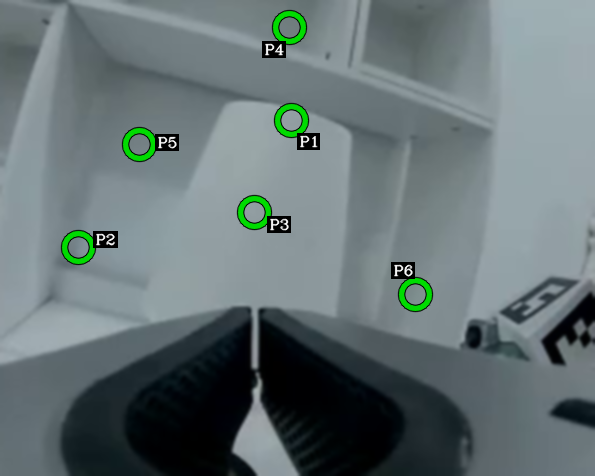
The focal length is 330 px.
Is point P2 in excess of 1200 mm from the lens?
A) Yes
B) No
B) No
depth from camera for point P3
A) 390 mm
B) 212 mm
B) 212 mm
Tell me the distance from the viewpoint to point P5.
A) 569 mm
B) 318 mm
A) 569 mm
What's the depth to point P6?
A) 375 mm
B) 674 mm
B) 674 mm
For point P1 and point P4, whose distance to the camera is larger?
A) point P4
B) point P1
A) point P4
